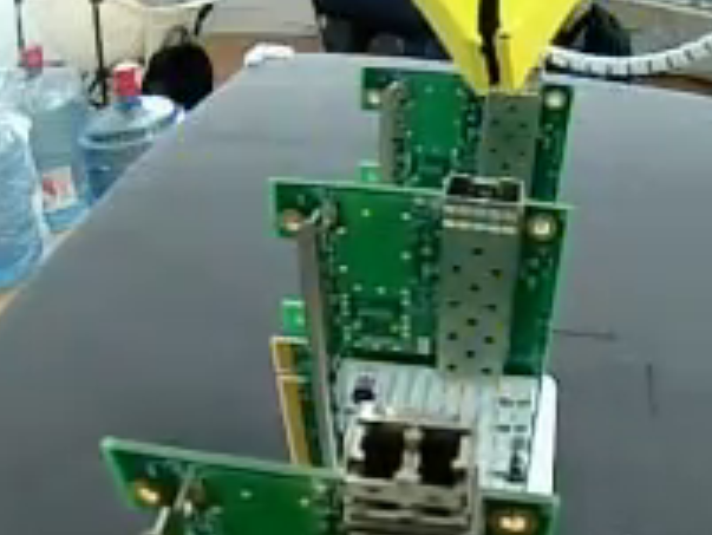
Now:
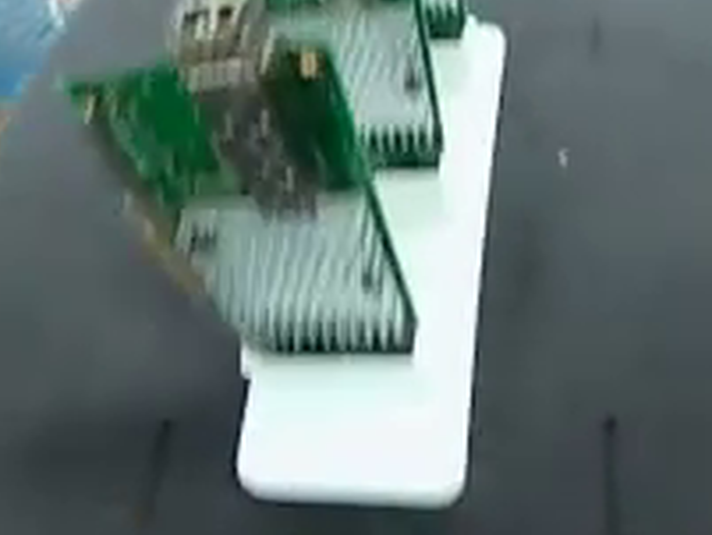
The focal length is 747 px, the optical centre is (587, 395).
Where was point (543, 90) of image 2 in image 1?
[596, 454]
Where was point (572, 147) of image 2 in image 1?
[625, 515]
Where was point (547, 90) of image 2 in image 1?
[600, 453]
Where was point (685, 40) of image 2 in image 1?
out of view
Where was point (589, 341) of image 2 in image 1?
out of view
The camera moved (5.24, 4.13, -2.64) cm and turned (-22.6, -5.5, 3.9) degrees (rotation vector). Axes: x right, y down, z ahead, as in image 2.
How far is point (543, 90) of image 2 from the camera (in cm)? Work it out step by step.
Match in image 1: (596, 454)
Lens distortion: too large to triangulate
Estimated depth: about 31.9 cm
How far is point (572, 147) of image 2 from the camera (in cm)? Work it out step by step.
Match in image 1: (625, 515)
Lens distortion: too large to triangulate
Estimated depth: about 30.5 cm
